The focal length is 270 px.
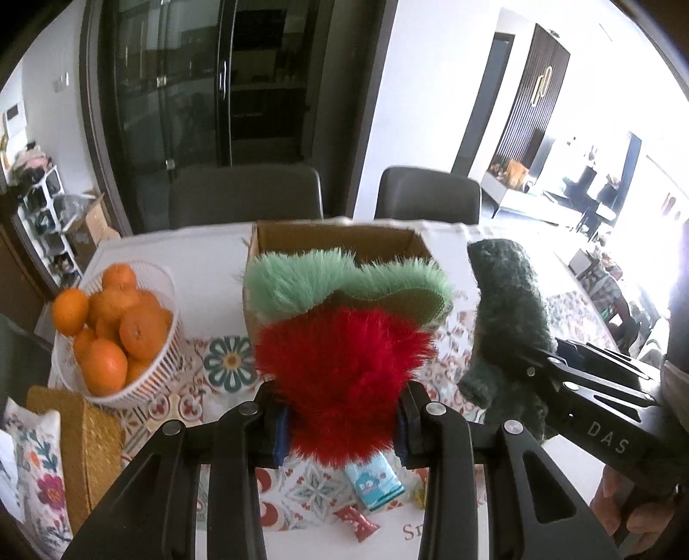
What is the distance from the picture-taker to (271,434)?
0.235ft

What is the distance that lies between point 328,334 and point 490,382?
0.322ft

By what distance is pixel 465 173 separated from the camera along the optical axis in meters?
2.722

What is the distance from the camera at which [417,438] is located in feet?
0.231

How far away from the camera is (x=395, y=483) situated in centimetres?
25.5

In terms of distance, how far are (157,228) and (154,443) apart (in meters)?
1.834

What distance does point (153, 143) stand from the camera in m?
0.997

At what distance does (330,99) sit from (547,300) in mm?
1410

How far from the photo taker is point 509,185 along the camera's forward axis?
2126 mm

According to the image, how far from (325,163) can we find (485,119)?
6.969ft

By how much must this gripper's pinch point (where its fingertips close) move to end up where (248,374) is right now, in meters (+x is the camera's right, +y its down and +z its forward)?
(-0.133, 0.083, 0.220)

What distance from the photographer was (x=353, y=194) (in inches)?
58.54

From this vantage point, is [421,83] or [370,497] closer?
[370,497]

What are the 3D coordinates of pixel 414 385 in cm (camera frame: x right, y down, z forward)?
(2.8, 3.5, 9.4)

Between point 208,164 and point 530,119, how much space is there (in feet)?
9.937

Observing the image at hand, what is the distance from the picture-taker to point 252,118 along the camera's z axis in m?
2.405

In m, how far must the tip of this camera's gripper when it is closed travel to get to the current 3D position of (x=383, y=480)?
0.233

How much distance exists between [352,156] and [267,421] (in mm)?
1519

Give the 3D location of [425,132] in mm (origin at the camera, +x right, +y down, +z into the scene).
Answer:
(468, -897, 1228)

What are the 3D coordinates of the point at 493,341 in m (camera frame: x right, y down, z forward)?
(0.084, 0.027, 0.127)

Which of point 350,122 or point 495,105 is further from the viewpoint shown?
point 495,105

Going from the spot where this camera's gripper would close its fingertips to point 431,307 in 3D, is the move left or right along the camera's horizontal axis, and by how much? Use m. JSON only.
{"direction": "right", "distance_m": 0.034}

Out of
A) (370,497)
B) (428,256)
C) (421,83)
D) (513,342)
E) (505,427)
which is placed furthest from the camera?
(421,83)

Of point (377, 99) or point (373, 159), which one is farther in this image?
point (373, 159)

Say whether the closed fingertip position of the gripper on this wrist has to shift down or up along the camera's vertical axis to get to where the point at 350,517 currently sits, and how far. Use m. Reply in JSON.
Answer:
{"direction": "down", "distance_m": 0.230}

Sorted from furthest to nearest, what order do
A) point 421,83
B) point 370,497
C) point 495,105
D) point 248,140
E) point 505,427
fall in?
1. point 248,140
2. point 495,105
3. point 421,83
4. point 370,497
5. point 505,427

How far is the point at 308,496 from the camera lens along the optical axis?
0.837 feet
